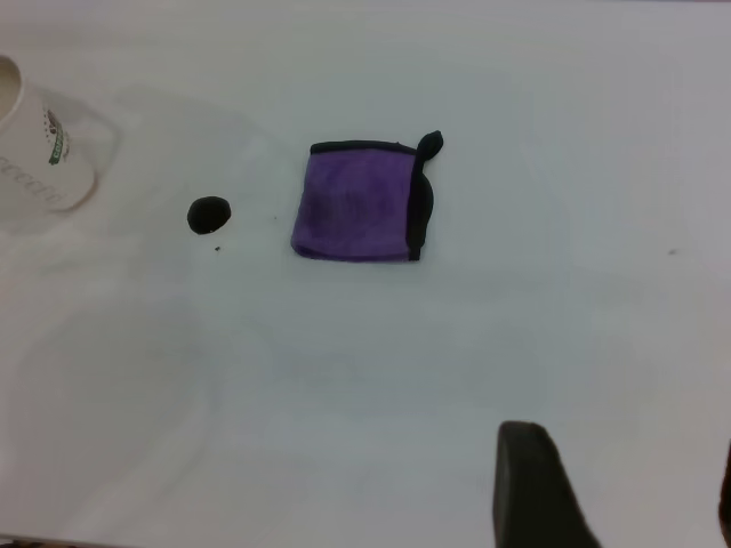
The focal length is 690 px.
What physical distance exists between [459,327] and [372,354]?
71 millimetres

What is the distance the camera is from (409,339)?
20.97 inches

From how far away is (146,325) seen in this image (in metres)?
0.555

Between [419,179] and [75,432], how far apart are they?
34.1 centimetres

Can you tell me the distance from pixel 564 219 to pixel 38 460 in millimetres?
447

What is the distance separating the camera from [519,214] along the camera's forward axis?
0.590m

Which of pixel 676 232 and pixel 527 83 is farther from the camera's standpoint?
pixel 527 83

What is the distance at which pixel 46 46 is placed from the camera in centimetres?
74.8

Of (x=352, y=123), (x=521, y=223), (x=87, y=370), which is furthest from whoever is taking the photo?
(x=352, y=123)

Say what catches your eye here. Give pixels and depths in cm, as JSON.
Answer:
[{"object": "rag", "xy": [355, 204], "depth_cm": 59.6}, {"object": "stain", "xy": [209, 215], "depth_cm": 61.1}, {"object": "cup", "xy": [40, 150], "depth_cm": 56.1}]

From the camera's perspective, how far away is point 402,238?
1.869 ft

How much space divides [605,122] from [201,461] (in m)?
0.456

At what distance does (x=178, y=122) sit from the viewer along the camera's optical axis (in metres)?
0.674

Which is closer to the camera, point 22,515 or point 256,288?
point 22,515

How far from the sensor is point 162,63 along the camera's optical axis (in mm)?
722

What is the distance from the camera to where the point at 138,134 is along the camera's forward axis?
66.9 cm

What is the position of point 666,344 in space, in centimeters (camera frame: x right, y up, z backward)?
(22.7, -4.7, -51.7)

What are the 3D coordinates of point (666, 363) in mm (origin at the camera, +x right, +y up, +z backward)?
(223, -61, -509)
